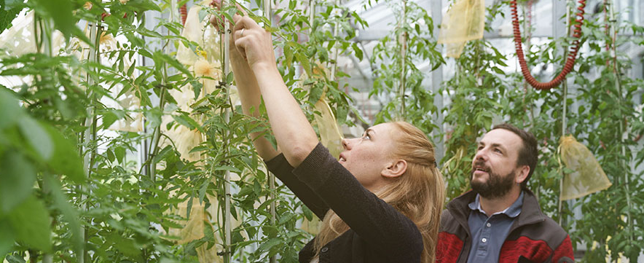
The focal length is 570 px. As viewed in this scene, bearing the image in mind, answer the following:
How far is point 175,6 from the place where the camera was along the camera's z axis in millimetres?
1408

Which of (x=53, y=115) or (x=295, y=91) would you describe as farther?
(x=295, y=91)

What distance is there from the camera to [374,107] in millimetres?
5761

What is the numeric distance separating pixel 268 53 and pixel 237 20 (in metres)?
0.12

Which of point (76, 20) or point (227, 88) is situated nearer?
point (76, 20)

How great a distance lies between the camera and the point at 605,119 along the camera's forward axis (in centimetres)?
308

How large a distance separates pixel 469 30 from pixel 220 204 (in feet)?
6.66

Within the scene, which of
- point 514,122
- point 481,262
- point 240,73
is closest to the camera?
point 240,73

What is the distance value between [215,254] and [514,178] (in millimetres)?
1366

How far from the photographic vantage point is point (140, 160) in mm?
2812

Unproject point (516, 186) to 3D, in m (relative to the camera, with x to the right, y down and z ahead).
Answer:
(0.82, 0.23, 2.41)

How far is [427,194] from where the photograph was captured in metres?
1.43

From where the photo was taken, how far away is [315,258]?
1.37 metres

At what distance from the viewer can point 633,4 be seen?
20.2ft

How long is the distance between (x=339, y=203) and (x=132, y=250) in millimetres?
461

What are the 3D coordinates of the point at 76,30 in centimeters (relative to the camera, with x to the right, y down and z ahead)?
(-15, -6, 35)

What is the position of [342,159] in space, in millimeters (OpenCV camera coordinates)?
(49, 68, 1416)

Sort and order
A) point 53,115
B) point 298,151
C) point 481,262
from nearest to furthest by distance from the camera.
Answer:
point 53,115
point 298,151
point 481,262

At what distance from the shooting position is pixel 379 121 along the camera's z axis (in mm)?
2828

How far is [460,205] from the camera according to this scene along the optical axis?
243cm

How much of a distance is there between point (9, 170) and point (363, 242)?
1004mm

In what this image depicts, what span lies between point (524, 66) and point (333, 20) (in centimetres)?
129

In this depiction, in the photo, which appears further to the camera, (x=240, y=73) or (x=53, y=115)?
(x=240, y=73)
